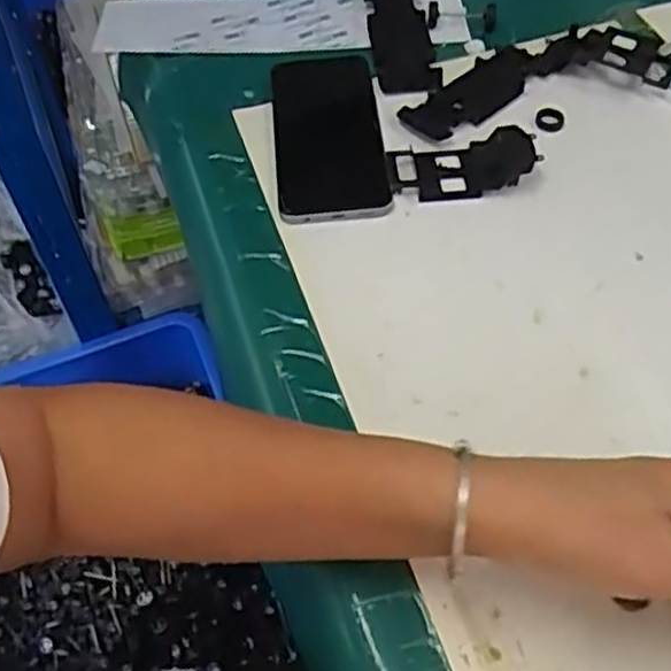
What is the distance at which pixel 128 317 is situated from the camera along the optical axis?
42.39 inches

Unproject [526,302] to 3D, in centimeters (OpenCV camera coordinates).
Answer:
(11.2, -1.9, 47.7)

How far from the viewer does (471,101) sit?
58.0 cm

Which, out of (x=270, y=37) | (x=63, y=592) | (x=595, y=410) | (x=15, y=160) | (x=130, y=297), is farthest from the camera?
(x=130, y=297)

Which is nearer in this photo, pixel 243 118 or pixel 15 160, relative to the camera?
pixel 243 118

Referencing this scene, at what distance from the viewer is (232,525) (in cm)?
35.9

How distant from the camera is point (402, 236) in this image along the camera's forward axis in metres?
0.515

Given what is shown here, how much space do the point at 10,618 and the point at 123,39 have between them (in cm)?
74.8

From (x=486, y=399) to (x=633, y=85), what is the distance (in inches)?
11.28

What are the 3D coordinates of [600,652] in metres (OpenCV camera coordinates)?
(0.116, 0.139, 0.366)

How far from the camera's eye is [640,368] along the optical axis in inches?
17.71

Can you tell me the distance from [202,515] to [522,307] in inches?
8.87

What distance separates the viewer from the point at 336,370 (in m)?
0.454

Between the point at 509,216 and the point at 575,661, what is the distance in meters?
0.266

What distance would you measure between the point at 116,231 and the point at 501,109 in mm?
527

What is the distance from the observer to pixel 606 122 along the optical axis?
1.868ft

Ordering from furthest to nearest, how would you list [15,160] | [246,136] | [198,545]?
[15,160] → [246,136] → [198,545]

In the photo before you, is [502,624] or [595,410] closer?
[502,624]

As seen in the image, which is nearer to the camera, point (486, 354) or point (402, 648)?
point (402, 648)

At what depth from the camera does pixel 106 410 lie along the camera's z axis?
365mm

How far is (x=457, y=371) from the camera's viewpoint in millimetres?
458

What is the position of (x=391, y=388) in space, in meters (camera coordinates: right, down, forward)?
(0.031, 0.029, 0.452)

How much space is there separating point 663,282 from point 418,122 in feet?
0.657
